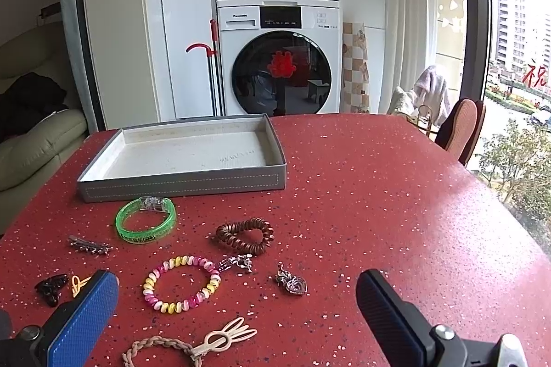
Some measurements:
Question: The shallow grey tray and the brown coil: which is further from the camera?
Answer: The shallow grey tray

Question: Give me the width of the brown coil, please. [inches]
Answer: 1.9 inches

